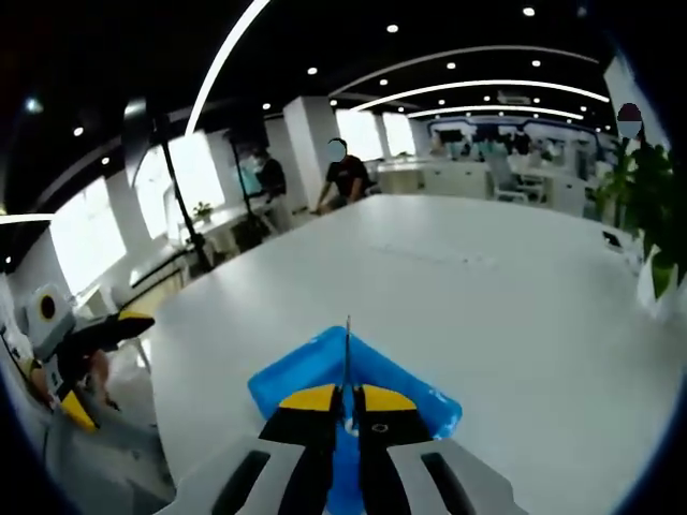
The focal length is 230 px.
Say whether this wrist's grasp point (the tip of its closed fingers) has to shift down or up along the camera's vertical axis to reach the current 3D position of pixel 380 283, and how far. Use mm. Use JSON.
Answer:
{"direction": "up", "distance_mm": 45}

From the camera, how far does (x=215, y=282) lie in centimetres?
59.4

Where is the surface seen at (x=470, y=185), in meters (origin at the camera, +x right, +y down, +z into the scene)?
(1.367, -0.990, 2.091)

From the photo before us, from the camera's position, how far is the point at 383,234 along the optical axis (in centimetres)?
63.2

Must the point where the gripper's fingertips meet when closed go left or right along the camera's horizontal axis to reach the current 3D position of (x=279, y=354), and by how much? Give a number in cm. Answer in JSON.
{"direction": "left", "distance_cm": 10.0}

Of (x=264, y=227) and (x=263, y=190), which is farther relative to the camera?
(x=264, y=227)

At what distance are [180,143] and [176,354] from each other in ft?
14.036

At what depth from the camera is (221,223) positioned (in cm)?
187.8

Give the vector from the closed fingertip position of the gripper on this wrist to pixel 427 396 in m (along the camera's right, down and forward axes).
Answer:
(0.063, 0.039, 0.035)

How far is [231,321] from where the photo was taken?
401 millimetres

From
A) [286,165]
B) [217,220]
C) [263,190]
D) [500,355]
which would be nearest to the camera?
[500,355]

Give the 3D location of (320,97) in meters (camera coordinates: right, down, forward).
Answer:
(-0.467, -3.195, 3.139)

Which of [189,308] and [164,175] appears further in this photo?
[164,175]

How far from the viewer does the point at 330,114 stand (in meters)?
3.381

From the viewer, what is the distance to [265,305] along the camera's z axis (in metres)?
0.428

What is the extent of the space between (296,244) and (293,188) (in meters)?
4.127

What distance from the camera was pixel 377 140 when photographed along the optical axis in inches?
199.34

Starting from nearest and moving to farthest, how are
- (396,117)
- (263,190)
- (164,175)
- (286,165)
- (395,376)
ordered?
(395,376)
(263,190)
(164,175)
(286,165)
(396,117)

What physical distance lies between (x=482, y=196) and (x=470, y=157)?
123.23 inches

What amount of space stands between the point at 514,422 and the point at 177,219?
929mm

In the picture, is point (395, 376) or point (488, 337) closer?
point (395, 376)

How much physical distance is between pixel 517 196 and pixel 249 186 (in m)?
2.147

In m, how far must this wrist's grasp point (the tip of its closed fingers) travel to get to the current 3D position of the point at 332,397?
0.038

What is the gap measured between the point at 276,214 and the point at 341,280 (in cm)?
192.7

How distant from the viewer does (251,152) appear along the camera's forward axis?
1.578m

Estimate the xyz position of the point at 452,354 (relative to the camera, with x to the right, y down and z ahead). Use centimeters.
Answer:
(12.8, 9.6, 24.1)

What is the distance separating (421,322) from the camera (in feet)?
0.998
